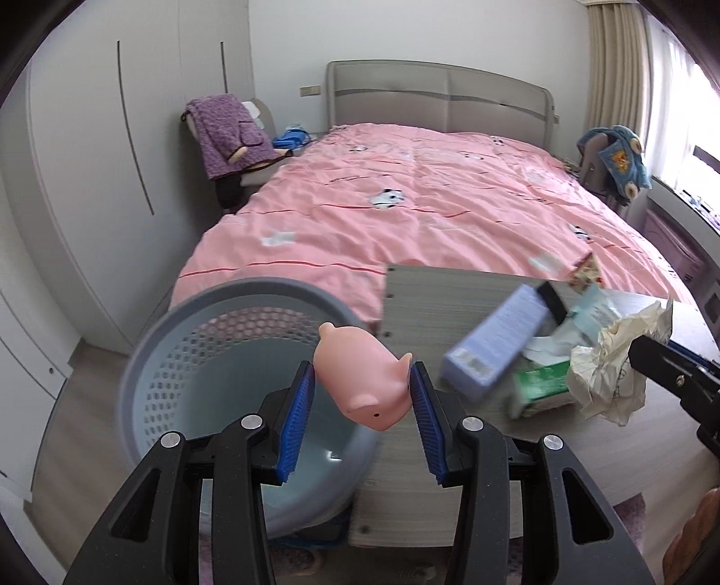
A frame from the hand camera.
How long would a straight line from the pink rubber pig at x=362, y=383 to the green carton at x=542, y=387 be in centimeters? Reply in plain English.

The estimated distance from the green carton at x=542, y=387 to the pink rubber pig at x=362, y=383 is 16.8 centimeters.

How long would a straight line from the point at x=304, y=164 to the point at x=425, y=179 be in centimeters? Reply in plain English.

The estimated distance from the point at x=425, y=179 to the point at x=304, y=164 is 50.1 centimeters.

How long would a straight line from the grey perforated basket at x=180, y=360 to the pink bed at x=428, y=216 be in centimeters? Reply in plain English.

The estimated distance from the pink bed at x=428, y=216 to the grey perforated basket at x=180, y=360 is 56.8 centimeters.

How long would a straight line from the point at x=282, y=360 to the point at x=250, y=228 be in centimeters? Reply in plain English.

The estimated distance from the point at x=250, y=228 to the point at x=282, y=360 is 37.9 centimeters.

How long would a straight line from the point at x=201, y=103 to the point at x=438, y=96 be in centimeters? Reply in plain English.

The estimated distance from the point at x=438, y=96 to the point at x=201, y=103 is 164.4 centimeters.

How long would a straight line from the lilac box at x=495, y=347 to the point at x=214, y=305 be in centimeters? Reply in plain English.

The estimated distance from the point at x=214, y=305 to the lilac box at x=495, y=347 is 30.4 centimeters.

